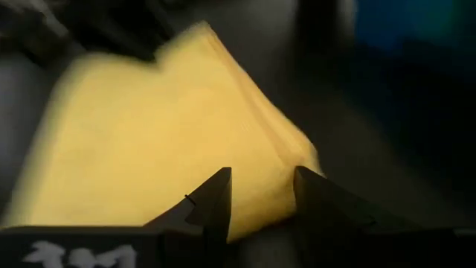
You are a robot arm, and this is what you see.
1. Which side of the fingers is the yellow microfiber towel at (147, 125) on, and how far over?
For the yellow microfiber towel at (147, 125): 7.9 centimeters to the left.
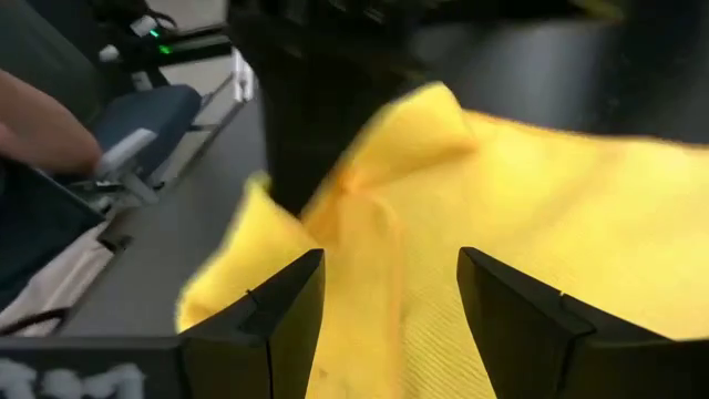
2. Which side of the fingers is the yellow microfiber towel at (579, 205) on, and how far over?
For the yellow microfiber towel at (579, 205): 9.1 centimeters to the right.
